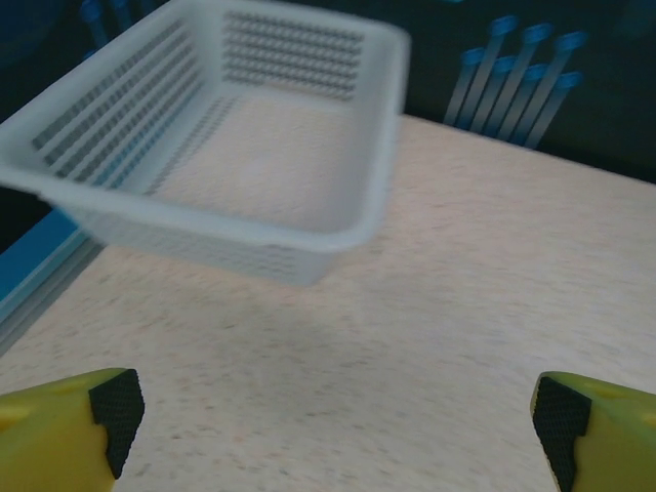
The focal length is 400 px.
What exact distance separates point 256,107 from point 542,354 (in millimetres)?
414

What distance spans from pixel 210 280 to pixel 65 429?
26.4cm

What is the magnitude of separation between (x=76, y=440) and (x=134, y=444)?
0.21m

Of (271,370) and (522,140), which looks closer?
(271,370)

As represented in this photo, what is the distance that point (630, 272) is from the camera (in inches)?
15.23

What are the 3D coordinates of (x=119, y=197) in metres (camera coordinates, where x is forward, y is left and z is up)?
(0.248, 0.131, 0.030)

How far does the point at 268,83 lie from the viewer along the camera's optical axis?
0.51 metres

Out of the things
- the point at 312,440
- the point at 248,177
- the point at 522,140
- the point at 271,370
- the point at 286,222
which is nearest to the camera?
the point at 312,440

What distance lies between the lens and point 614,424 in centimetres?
6.7

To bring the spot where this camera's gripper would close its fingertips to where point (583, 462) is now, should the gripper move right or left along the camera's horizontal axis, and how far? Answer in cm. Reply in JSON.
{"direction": "right", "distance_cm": 4.7}

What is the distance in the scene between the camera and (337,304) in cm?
32.7

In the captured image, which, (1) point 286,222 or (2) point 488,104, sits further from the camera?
(2) point 488,104

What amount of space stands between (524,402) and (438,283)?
0.11 metres

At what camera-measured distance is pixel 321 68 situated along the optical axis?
1.596ft

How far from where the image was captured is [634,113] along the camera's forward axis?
0.46m

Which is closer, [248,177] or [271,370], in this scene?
[271,370]

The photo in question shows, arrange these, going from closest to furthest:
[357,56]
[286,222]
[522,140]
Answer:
[286,222]
[357,56]
[522,140]

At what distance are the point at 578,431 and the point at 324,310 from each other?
253mm

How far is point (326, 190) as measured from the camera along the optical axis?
414 millimetres

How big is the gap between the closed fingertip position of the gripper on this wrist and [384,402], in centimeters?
20.6

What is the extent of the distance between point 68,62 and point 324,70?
0.27 metres

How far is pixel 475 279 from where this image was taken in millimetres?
360

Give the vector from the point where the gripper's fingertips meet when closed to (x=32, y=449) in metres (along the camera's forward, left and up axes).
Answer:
(-0.030, 0.048, 0.002)

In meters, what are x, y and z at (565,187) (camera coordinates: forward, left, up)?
(0.464, -0.278, 0.068)

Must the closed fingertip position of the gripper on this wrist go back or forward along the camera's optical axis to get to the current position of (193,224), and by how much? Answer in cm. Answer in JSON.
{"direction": "forward", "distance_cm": 14.8}

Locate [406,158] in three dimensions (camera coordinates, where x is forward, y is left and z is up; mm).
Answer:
(466, -92, 102)

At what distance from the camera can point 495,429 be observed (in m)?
0.28
